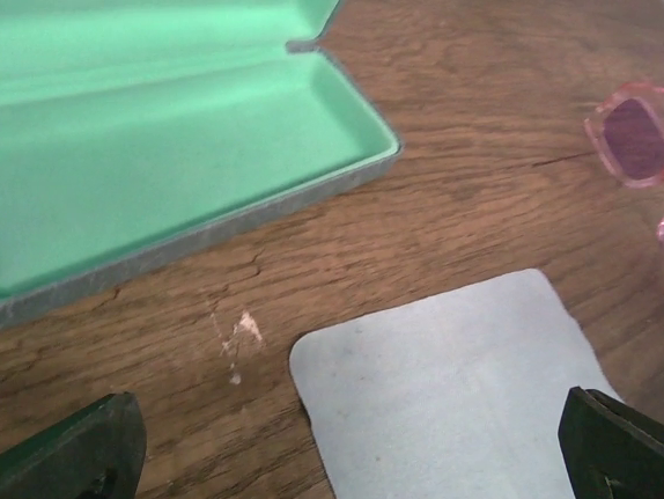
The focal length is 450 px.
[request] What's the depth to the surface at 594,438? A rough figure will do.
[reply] approx. 8 cm
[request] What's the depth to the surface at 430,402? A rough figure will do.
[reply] approx. 16 cm
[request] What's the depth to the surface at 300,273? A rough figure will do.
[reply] approx. 16 cm
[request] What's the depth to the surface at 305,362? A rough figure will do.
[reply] approx. 15 cm
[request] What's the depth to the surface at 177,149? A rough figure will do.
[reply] approx. 17 cm
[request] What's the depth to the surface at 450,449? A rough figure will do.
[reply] approx. 15 cm
